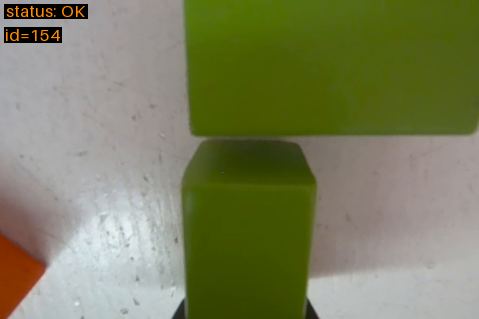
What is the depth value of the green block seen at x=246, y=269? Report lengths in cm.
6.9
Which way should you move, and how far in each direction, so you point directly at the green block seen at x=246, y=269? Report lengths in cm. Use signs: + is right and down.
(-0.1, -3.2)
